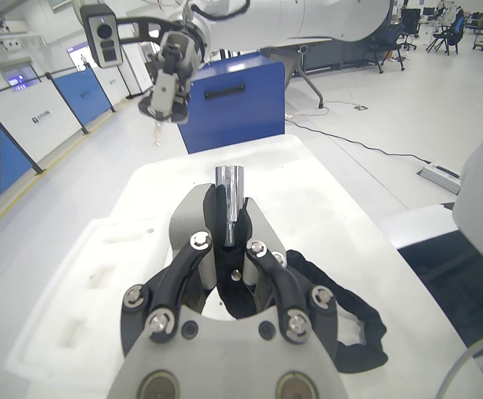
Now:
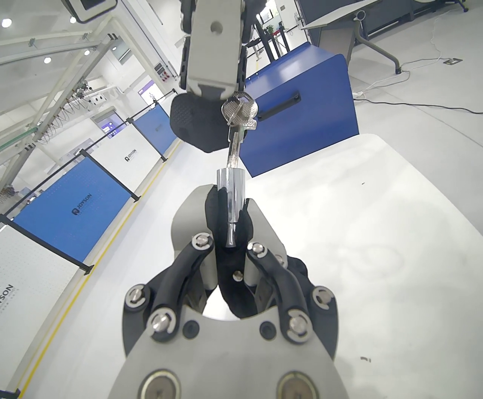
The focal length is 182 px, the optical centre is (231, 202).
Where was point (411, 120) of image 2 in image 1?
[322, 145]
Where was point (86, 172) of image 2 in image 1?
out of view
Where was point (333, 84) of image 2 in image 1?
[272, 86]
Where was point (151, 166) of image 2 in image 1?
[66, 136]
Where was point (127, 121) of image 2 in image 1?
[45, 76]
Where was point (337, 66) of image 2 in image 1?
[278, 72]
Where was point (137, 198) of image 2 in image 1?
[40, 170]
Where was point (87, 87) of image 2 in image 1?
[3, 26]
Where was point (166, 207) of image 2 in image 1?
[80, 185]
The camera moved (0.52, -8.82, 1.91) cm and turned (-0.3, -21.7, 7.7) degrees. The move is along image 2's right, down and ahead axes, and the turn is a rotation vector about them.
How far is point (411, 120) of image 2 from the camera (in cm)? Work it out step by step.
Same point in image 1: (322, 145)
Lens distortion: too large to triangulate
Estimated depth ≈ 122.4 cm
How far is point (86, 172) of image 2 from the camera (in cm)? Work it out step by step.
Same point in image 1: out of view, so can't triangulate
Estimated depth ≈ 273.8 cm
